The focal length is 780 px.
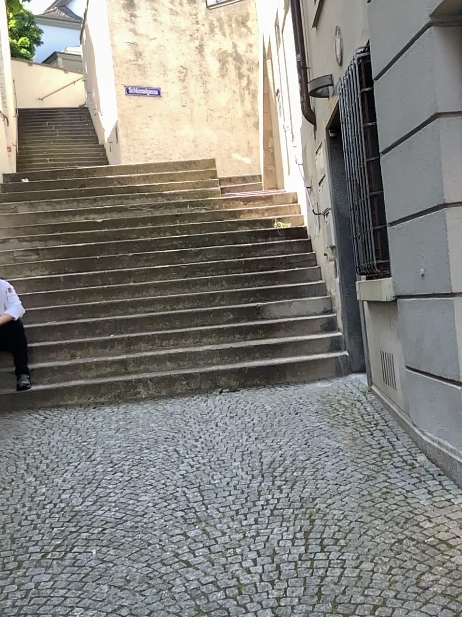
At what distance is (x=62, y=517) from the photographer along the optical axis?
374cm

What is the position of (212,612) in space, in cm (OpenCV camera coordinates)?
(-6, 101, 263)

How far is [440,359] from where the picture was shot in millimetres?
3760

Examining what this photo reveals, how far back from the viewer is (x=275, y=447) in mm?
4595

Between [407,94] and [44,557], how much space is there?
2.70 metres

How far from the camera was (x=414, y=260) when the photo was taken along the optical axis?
3.92m

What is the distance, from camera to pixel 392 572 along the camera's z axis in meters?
2.77

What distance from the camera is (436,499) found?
3.42 metres

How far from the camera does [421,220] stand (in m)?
3.78

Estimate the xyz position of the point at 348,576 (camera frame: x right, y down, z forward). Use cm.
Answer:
(42, 95, 278)

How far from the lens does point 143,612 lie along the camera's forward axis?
106 inches

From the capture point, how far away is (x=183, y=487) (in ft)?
13.1

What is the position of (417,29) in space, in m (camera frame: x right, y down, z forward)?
(0.85, -1.28, 3.54)
